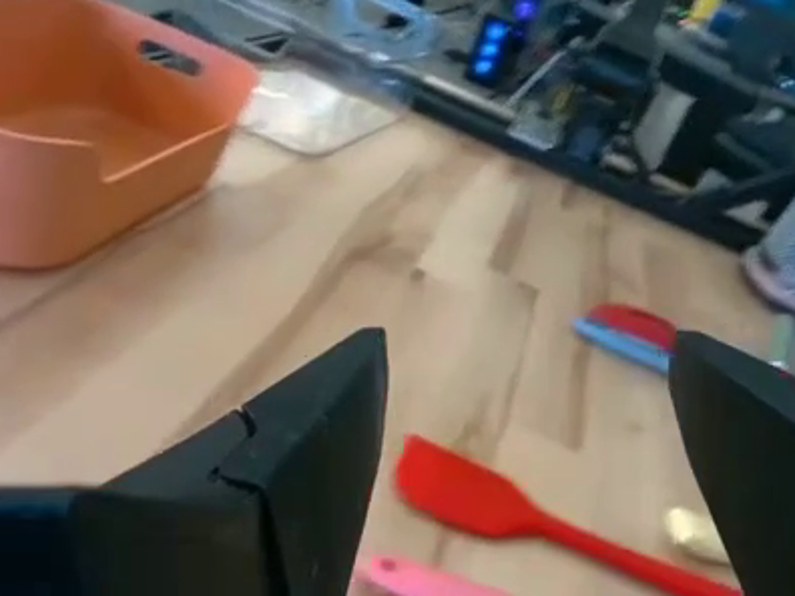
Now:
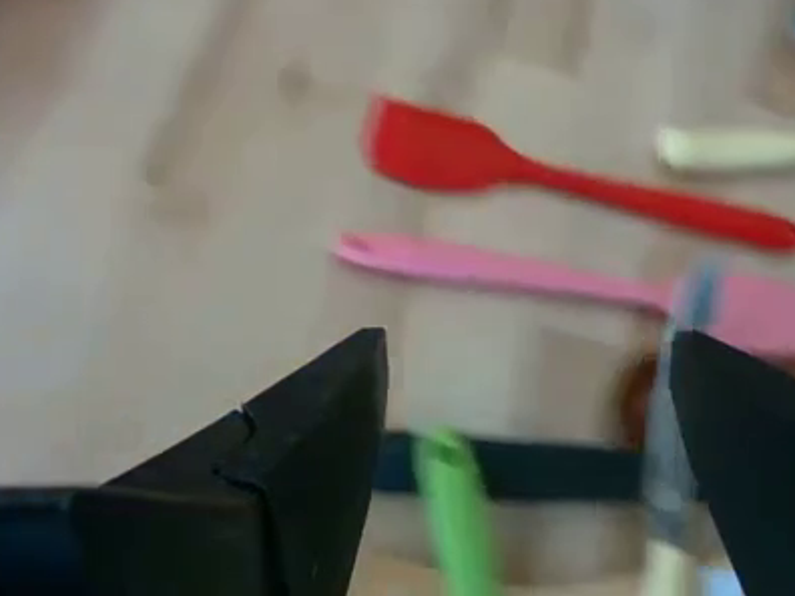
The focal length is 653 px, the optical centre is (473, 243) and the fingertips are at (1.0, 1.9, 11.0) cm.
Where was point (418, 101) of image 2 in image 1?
[444, 445]
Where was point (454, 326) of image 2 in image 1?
out of view
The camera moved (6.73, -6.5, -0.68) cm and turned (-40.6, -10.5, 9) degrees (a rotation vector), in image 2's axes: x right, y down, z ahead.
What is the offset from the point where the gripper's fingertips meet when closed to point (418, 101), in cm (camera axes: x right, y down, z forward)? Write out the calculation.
In image 1: (444, 445)
Lens distortion: small
With the camera's turn undone = (444, 445) rotated by (40.6, 10.5, -9) degrees = (565, -48)
Disparity in y = -48 - 101 = -149 px
Pixels from centre = -48 - 243 = -291 px
Depth = (focal length × move down - pixels from centre × move ahead) / disparity = (653 × (-6.5) - (-291) × (-0.68)) / (-149) = (-4244.5 - 197.88) / (-149) = -4442.38 / (-149) = 29.8 cm
Right of the camera = (x - centre x) × depth / focal length = (418 - 473) × 29.8 / 653 = -2.5 cm
Down from the camera = (y - centre y) × depth / focal length = (101 - 243) × 29.8 / 653 = -6.5 cm
Offset = (right, down, depth) - fingertips = (-2.5, -6.5, 29.8) - (1.0, 1.9, 11.0) = (-3.5, -8.4, 18.8) cm
Would the fingertips close on that exact spot? no
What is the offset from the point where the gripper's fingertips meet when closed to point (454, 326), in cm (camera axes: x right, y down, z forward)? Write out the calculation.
In image 1: out of view, so can't triangulate
Depth by eye ≈ 26.8 cm
Right of the camera = (x - centre x) × depth / focal length = (454 - 473) × 26.8 / 653 = -0.8 cm
Down from the camera = (y - centre y) × depth / focal length = (326 - 243) × 26.8 / 653 = 3.4 cm
Offset = (right, down, depth) - fingertips = (-0.8, 3.4, 26.8) - (1.0, 1.9, 11.0) = (-1.8, 1.5, 15.8) cm
Would the fingertips close on that exact spot? no
